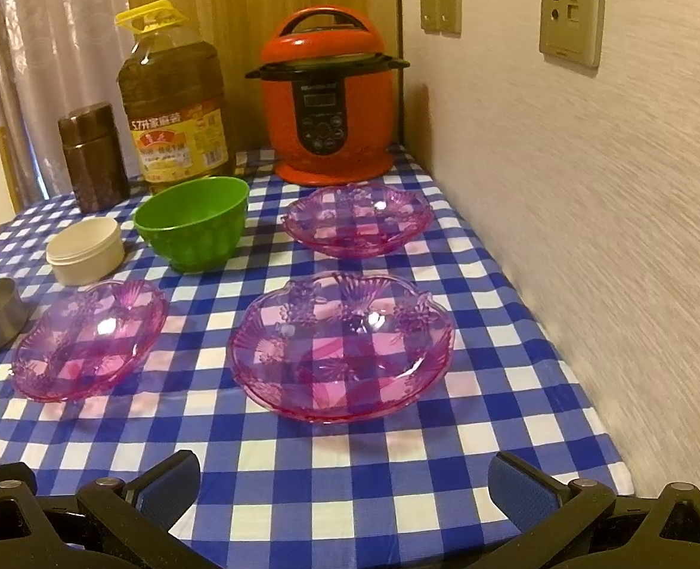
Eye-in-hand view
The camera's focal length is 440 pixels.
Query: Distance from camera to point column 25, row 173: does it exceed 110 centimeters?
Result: Yes
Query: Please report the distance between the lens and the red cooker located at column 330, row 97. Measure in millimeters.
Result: 609 millimeters
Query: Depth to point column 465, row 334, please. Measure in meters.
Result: 0.40 meters
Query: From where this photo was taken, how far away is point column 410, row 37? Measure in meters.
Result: 0.74 meters
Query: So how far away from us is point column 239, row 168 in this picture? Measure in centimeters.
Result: 82 centimeters
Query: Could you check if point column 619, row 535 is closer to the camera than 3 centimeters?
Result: No
